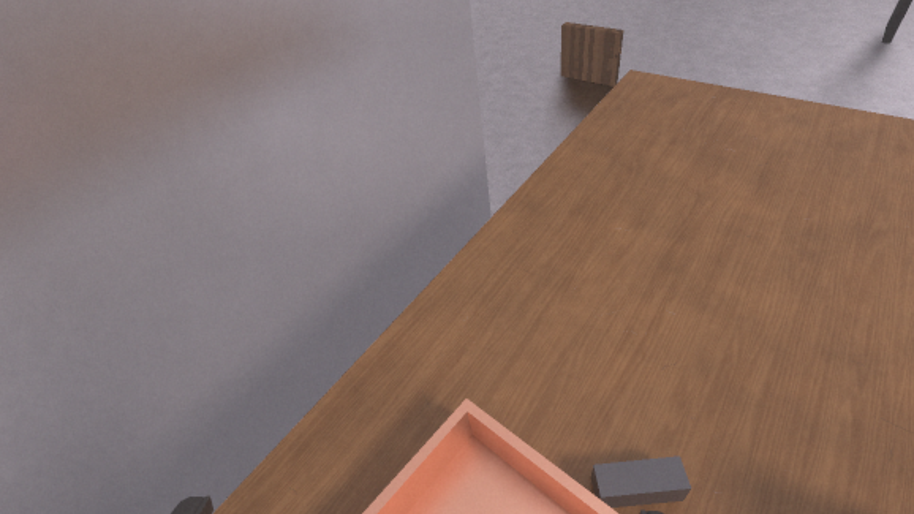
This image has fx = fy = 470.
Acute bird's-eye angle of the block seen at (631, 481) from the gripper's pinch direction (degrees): 5
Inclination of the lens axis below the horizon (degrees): 45
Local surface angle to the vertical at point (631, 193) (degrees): 90
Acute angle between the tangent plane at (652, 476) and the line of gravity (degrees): 90
